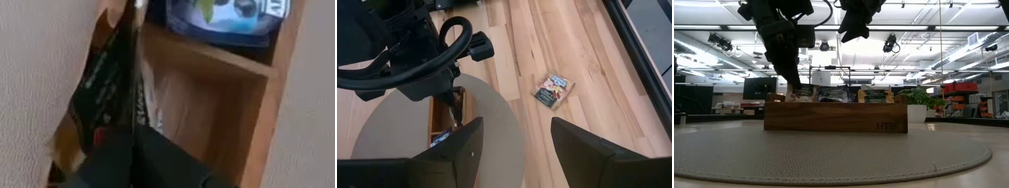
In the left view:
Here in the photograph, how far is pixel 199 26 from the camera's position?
0.144 meters

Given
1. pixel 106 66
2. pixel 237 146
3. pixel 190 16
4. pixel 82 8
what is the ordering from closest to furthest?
pixel 106 66 < pixel 190 16 < pixel 237 146 < pixel 82 8

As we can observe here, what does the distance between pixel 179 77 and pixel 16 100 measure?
0.079 m

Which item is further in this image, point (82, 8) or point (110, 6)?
point (82, 8)

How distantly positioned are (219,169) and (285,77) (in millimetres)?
47

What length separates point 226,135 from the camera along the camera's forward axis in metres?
0.173

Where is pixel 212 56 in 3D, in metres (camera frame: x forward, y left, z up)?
(0.155, -0.017, 0.015)

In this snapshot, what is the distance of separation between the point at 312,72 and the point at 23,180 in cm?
16.2

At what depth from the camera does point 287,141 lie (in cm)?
21.8

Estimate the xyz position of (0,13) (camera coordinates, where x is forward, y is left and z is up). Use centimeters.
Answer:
(17.8, 8.2, 3.9)

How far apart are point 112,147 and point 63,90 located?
105mm

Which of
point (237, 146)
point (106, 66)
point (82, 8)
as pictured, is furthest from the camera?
point (82, 8)

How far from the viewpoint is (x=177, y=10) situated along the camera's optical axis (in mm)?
141

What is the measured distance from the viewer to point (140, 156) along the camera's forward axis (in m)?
0.089

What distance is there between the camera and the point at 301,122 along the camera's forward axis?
222 millimetres

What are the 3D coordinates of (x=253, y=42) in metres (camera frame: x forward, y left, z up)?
(0.156, -0.032, 0.020)

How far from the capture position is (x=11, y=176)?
0.174 metres

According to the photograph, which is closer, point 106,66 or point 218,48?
point 106,66

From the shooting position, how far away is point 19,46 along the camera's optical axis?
0.180 meters

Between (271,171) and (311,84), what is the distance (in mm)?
53

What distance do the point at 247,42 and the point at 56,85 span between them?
9.0 centimetres

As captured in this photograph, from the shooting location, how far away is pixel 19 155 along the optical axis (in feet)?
0.578

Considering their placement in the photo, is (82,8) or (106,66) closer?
(106,66)
